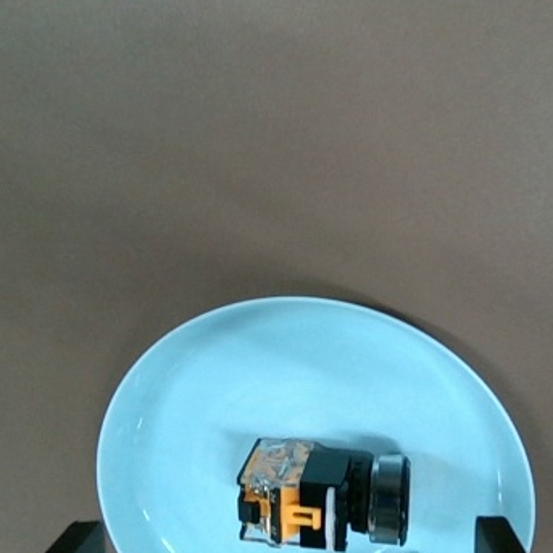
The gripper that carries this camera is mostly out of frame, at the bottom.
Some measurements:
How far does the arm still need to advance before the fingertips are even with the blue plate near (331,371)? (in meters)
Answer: Approx. 0.098 m
